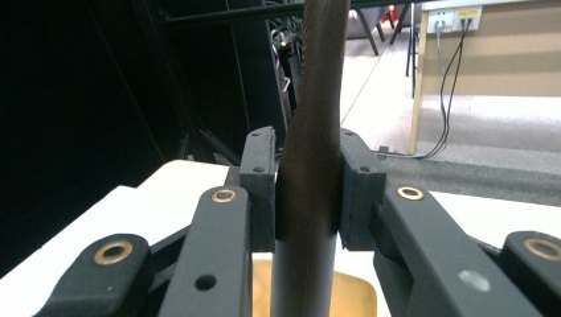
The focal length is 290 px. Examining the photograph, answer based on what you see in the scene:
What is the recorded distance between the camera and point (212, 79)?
125.6cm

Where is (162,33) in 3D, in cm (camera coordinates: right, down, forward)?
(-46.0, -48.7, 111.7)

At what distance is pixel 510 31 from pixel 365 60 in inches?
74.03

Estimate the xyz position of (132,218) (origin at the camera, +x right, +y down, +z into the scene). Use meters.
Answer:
(-0.190, 0.078, 0.370)

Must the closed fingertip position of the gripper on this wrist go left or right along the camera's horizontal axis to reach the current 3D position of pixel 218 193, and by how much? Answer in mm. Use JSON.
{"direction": "left", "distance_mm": 25}

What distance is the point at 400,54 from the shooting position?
2818 mm

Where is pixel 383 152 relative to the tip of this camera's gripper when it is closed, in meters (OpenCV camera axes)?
(0.555, -0.038, 1.460)

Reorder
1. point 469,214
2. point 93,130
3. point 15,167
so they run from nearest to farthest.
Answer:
point 469,214
point 15,167
point 93,130

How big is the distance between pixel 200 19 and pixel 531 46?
3.968 ft

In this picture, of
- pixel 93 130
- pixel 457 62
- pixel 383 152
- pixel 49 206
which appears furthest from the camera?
pixel 383 152

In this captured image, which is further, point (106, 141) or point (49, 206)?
point (106, 141)

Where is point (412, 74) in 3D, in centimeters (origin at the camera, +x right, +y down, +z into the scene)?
(108.8, -69.0, 235.9)

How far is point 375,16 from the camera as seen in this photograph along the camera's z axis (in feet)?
10.247

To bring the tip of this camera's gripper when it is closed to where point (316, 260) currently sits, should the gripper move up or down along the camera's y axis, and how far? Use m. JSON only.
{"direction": "down", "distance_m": 0.026}

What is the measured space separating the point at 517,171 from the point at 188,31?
1550mm

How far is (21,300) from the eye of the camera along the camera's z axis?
11.53 inches

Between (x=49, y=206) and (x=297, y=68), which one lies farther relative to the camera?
(x=297, y=68)

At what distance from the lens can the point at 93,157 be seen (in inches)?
40.86

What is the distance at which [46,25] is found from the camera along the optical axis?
0.861m

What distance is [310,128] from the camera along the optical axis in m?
0.082

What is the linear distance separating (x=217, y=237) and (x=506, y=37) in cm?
138.0

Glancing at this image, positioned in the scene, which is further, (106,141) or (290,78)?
(290,78)

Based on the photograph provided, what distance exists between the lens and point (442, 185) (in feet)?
4.251

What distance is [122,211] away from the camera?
385mm

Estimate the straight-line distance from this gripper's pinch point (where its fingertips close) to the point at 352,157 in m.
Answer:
0.030

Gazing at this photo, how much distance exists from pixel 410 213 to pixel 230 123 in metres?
1.341

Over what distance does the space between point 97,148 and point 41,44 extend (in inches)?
14.40
